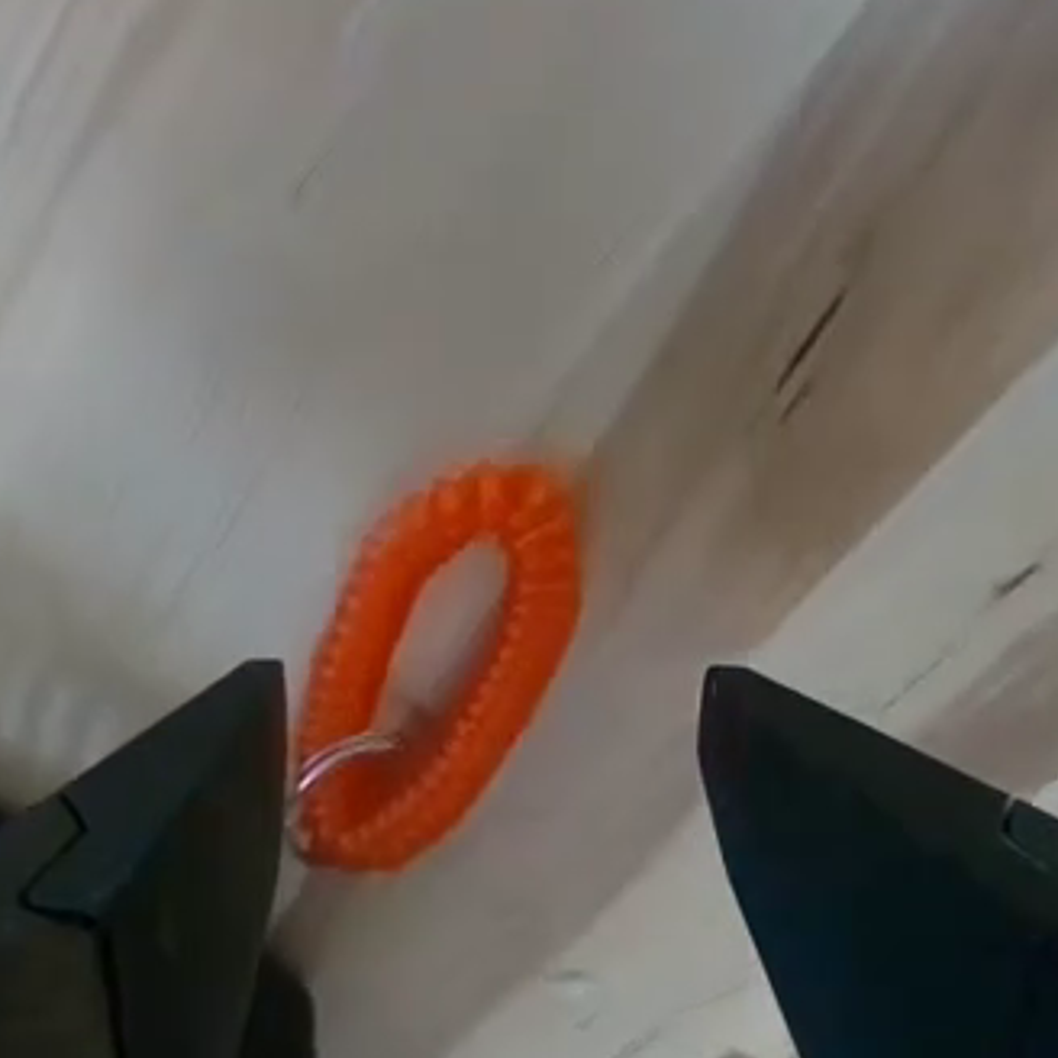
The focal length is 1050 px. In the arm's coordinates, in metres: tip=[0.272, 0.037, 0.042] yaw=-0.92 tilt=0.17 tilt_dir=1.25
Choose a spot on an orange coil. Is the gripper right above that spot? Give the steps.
Orange coil: at (391, 804)
Spot straight below the gripper: (493, 633)
Gap right in the picture ≈ -0.014 m
Gap up in the picture ≈ -0.025 m
Picture right, in the arm's axes = (cos(yaw), sin(yaw)) = (cos(-0.92), sin(-0.92)) = (0.606, -0.796)
Picture up, in the arm's axes = (-sin(yaw), cos(yaw)) = (0.796, 0.606)
Move = gap right × picture right + gap up × picture up = -0.014 × (0.606, -0.796) + (-0.025) × (0.796, 0.606) = (-0.028, -0.004) m
Goal = tip + move = (0.272, 0.037) + (-0.028, -0.004) = (0.244, 0.033) m
Distance to move = √((-0.028)² + (-0.004)²) = 0.028 m
Lined up (within 0.02 m)? 0.028 ≥ 0.02, so no
